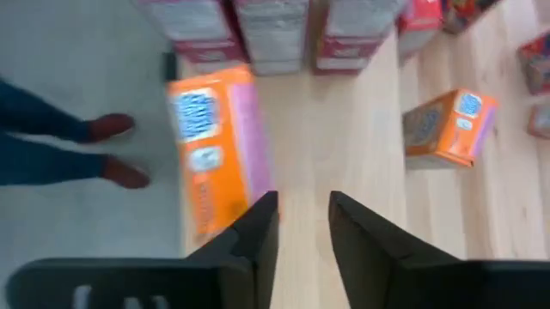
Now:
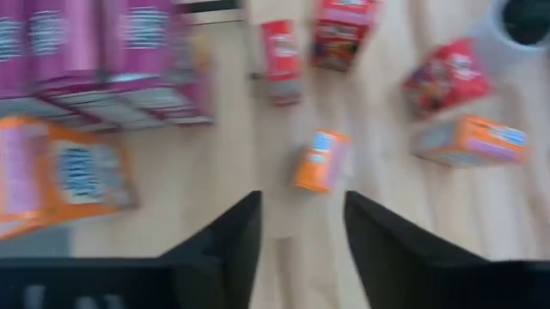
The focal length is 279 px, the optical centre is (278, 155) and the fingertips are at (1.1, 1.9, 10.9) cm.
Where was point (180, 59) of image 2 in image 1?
out of view
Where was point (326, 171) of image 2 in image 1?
[473, 139]
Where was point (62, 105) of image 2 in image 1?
[234, 18]
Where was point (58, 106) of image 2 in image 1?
[229, 21]
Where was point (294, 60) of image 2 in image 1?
[435, 8]
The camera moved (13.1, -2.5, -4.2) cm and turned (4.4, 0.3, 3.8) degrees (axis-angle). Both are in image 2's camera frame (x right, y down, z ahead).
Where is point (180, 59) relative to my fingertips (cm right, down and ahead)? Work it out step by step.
In image 1: out of view, so can't triangulate
Estimated depth ≈ 20.3 cm
Right of the camera = (x - centre x) · depth / focal length = (180 - 278) · 20.3 / 279 = -7.1 cm
Down from the camera = (y - centre y) · depth / focal length = (59 - 155) · 20.3 / 279 = -7.0 cm
Offset = (right, down, depth) - fingertips = (-7.1, -7.0, 20.3) - (1.1, 1.9, 10.9) = (-8.2, -8.9, 9.4) cm
If I closed now, would that point be between the fingertips? no
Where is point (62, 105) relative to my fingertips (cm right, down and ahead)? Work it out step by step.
In image 1: (234, 18)
Lens distortion: small
With the camera's turn undone = (234, 18) rotated by (-4.4, -0.3, -3.8) degrees = (226, 47)
Disparity in x = 226 - 62 = 164 px
Pixels from centre = 226 - 278 = -52 px
Depth = (focal length · move right - pixels from centre · move ahead) / disparity = (279 · 13.1 - (-52) · (-4.2)) / 164 = (3654.9 - 218.4) / 164 = 3436.5 / 164 = 21.0 cm
Right of the camera ≈ -16.6 cm
Down from the camera ≈ -3.9 cm
Offset = (right, down, depth) - fingertips = (-16.6, -3.9, 21.0) - (1.1, 1.9, 10.9) = (-17.7, -5.8, 10.1) cm
If I closed now, would that point be between the fingertips? no
